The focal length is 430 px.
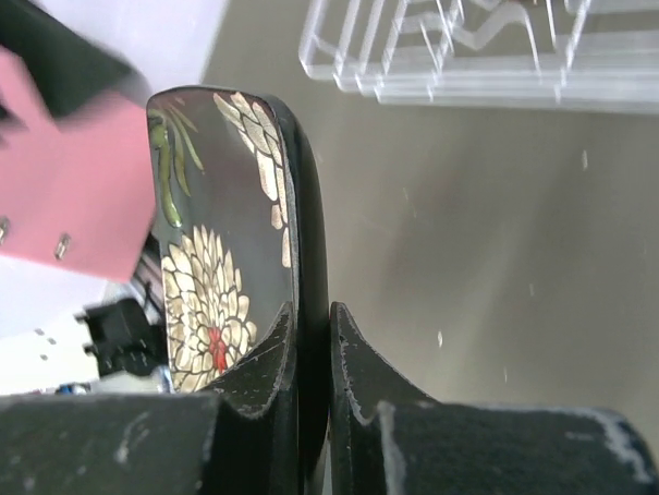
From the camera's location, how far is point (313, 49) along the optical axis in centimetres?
53.2

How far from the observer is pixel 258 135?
0.16 m

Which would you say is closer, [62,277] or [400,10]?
[400,10]

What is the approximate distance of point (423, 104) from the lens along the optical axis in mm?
422

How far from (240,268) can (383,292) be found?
0.810 ft

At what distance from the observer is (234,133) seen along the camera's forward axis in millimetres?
178

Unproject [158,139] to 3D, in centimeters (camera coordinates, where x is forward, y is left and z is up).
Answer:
(22.9, 9.2, 5.8)

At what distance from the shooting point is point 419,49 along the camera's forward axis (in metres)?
0.43

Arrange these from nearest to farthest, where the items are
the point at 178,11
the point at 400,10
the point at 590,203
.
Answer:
the point at 590,203
the point at 400,10
the point at 178,11

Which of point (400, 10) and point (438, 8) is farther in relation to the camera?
point (400, 10)

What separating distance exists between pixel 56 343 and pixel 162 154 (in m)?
0.36

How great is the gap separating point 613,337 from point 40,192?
2.338 feet

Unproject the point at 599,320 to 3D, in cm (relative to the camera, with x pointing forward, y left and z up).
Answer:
(30.6, -19.6, -5.3)

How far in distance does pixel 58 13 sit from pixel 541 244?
699mm

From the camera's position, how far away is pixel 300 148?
5.49 inches

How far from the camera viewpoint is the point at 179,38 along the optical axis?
2.373ft

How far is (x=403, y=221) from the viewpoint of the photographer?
421 mm

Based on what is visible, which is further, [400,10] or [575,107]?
[400,10]

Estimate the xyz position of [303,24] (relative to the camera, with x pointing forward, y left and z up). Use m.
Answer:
(0.550, 0.034, 0.287)

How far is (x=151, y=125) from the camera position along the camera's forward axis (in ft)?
0.76

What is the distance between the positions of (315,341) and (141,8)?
0.75m

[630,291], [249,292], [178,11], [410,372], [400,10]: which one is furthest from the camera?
[178,11]

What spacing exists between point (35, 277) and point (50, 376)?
34.0cm
